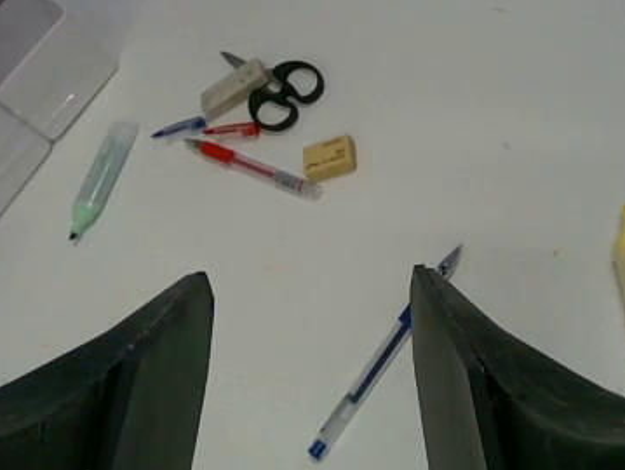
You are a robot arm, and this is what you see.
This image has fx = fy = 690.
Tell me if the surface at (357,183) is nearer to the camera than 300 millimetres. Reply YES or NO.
NO.
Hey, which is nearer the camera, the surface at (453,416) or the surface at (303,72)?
The surface at (453,416).
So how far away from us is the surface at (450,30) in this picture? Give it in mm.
454 millimetres.
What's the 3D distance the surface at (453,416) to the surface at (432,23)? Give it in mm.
412 millimetres.
